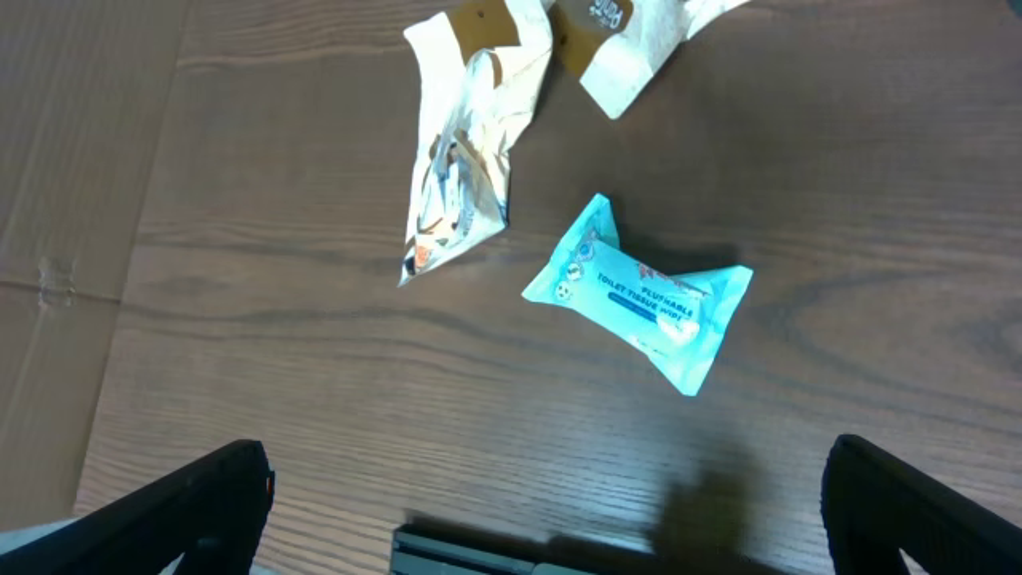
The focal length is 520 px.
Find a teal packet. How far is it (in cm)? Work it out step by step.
Position in the image: (668, 312)
Edges: (563, 238), (723, 335)
Size in pixels = sqrt((723 - 563)^2 + (335 - 238)^2) = 187 px
Actual size: about 11.6 cm
Distance = focal length * actual size / size in pixels = 520 * 11.6 / 187 = 32.3 cm
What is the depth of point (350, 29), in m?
0.481
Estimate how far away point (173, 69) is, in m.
0.545
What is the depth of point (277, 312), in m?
0.449
